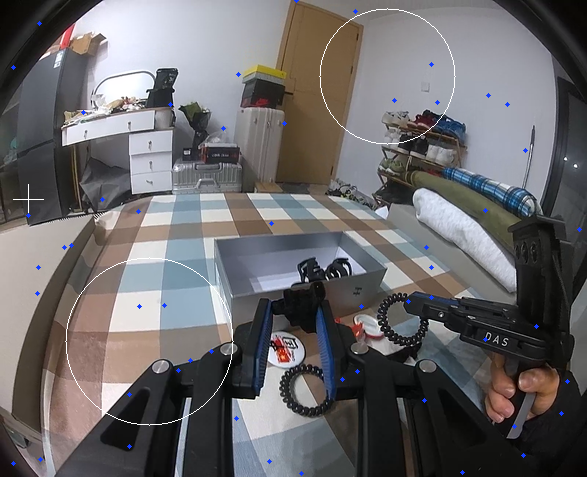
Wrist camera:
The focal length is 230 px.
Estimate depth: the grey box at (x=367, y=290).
25.2 centimetres
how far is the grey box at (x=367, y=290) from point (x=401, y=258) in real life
21.3 centimetres
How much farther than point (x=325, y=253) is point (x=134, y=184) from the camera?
99.5 centimetres
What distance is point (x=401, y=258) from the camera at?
41.8 centimetres
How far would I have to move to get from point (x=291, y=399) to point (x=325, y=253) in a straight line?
21.2 centimetres
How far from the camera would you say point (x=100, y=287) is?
21.3 centimetres
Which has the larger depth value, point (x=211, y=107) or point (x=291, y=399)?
point (x=211, y=107)
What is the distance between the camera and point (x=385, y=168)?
158.3 centimetres
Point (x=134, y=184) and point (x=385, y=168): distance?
192.1 centimetres
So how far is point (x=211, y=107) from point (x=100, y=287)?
193.6 centimetres
